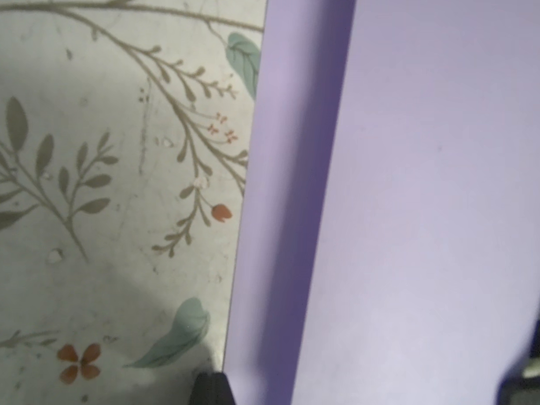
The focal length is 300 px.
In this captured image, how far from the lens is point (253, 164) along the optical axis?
9.4 centimetres

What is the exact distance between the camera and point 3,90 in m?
0.063

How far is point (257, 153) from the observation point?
94 mm

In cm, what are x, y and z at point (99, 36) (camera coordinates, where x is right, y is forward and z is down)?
(-4.5, 7.2, -4.1)

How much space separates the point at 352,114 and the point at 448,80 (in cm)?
2.8

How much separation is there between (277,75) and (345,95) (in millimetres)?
21

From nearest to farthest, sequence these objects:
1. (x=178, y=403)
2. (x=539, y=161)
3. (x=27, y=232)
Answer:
(x=27, y=232)
(x=178, y=403)
(x=539, y=161)

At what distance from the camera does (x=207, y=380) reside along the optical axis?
0.084 metres

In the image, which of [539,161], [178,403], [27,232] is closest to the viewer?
[27,232]

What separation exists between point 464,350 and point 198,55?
0.390ft

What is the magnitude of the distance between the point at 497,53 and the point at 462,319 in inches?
2.95

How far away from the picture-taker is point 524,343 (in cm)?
11.4

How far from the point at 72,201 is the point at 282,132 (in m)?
0.064

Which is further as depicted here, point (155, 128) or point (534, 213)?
point (534, 213)

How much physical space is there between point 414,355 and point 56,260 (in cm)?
11.2

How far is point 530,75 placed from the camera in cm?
10.8

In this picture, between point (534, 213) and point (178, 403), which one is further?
point (534, 213)

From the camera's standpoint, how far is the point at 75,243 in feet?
0.237

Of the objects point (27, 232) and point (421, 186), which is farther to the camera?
point (421, 186)

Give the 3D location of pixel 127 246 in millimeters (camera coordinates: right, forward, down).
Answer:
(-41, 78, 12)

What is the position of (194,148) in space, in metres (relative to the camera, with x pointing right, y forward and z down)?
(-0.023, 0.085, -0.015)

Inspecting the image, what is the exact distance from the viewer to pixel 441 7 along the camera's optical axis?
0.098m

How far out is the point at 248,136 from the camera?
9.2cm
